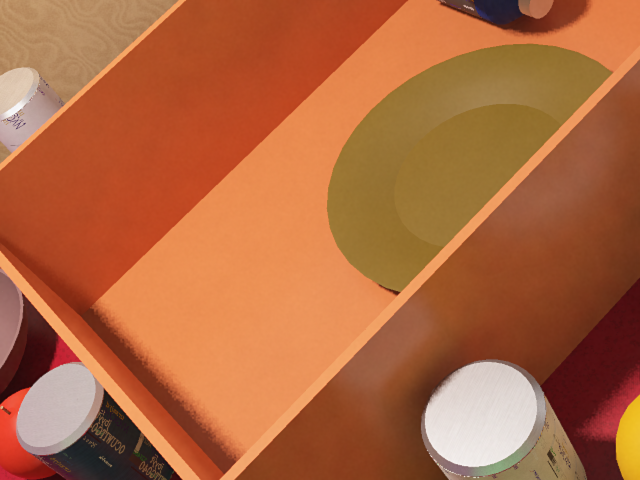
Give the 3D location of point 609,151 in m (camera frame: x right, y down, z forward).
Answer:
(0.179, -0.055, 0.638)

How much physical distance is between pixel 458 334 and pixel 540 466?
3.62 inches

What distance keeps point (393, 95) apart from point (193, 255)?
0.23 metres

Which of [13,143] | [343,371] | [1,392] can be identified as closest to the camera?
[343,371]

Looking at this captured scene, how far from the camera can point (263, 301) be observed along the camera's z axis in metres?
0.86

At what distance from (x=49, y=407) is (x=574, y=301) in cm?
37.4

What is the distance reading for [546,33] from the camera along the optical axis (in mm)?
909

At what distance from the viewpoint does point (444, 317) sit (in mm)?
610

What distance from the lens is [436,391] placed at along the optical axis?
61.0 centimetres

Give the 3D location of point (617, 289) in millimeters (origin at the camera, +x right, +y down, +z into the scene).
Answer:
(206, 34, 716)

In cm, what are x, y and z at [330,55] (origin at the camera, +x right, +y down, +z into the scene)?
(1.0, -17.6, 99.0)

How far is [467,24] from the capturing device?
3.150ft

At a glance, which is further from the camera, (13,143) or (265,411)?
(13,143)

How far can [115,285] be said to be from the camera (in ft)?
3.12

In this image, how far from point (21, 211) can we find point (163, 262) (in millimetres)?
140

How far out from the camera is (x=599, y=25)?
0.89 m

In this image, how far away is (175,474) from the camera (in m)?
0.80

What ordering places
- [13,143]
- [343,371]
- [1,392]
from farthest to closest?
[13,143]
[1,392]
[343,371]

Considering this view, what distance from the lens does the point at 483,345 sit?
647 millimetres

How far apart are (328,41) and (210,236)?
0.22 metres

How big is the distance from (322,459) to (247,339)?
25.7cm

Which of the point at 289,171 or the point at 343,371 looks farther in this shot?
the point at 289,171
